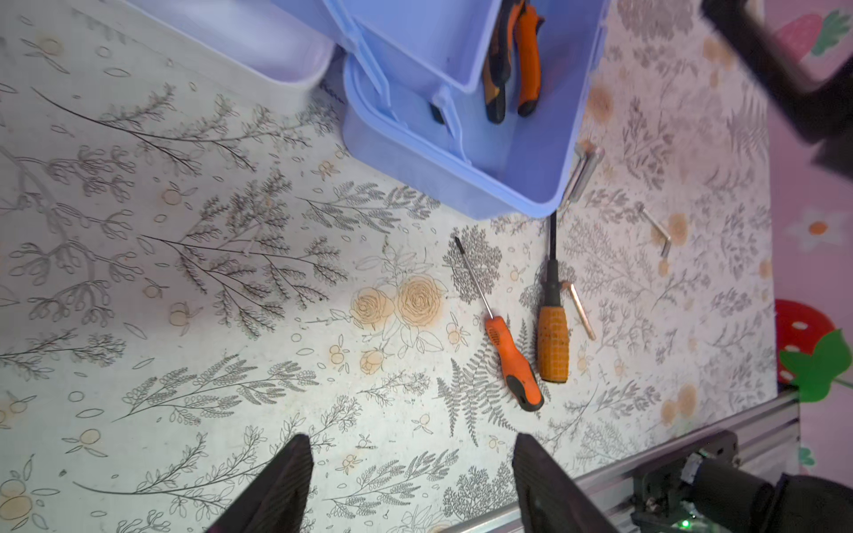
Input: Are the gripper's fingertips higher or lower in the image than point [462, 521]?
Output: The gripper's fingertips are higher in the image.
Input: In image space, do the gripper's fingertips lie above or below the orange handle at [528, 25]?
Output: In the camera image, the gripper's fingertips are below the orange handle at [528, 25].
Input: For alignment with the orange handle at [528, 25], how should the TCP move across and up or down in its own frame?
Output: The alignment correction needed for the orange handle at [528, 25] in the gripper's frame is 4.1 inches to the right and 6.2 inches up.
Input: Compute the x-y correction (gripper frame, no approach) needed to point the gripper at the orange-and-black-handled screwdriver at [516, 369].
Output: To center the orange-and-black-handled screwdriver at [516, 369] on the tool axis, the gripper moves 3.6 inches to the right and 3.6 inches down.
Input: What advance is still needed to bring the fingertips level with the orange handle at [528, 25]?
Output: Along the gripper's pointing direction, the orange handle at [528, 25] lies ahead of the fingertips by 10.3 inches.
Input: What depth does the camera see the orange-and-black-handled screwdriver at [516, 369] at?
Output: The camera is separated from the orange-and-black-handled screwdriver at [516, 369] by 10.0 inches.
